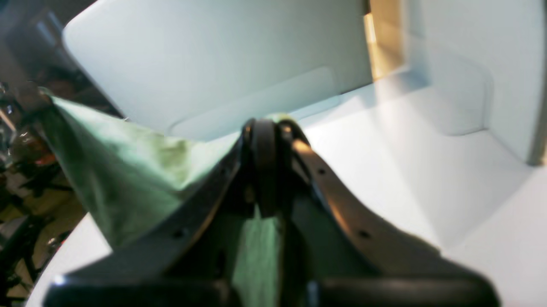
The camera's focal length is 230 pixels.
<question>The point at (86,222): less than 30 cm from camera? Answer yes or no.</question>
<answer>No.</answer>
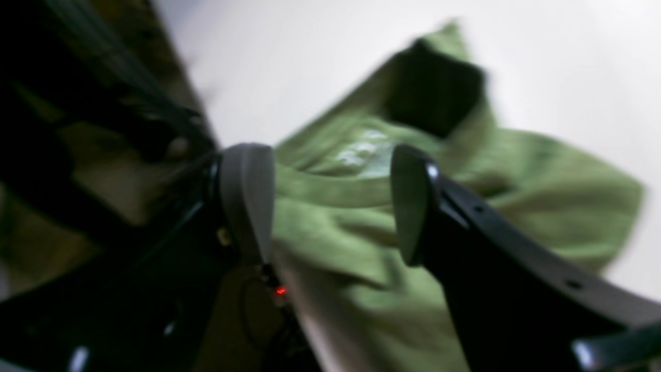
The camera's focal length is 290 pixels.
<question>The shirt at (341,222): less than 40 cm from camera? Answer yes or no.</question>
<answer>Yes.</answer>
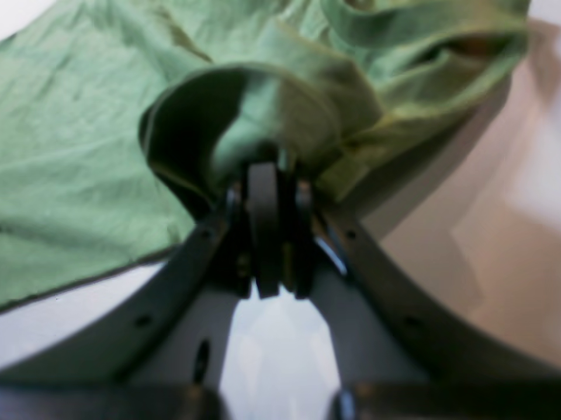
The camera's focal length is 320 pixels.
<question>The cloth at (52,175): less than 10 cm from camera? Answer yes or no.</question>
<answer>No.</answer>
